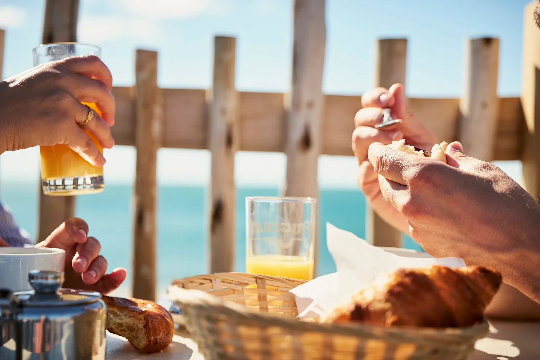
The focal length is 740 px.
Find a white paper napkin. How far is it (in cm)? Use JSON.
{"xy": [353, 272], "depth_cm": 60.2}
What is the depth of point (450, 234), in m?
0.693
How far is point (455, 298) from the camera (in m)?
0.514
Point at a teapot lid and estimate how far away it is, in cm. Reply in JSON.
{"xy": [51, 291], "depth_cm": 53.9}
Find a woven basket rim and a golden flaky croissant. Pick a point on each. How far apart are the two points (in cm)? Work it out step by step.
Woven basket rim: at (296, 324), depth ≈ 47.2 cm
Golden flaky croissant: at (422, 297), depth ≈ 50.7 cm
Offset across the image ≈ 8.8 cm
Depth offset = 50.7 - 47.2 = 3.5 cm
Distance = sqrt(offset across the image^2 + depth offset^2) = sqrt(8.8^2 + 3.5^2) = 9.5 cm
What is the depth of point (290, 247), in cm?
87.3
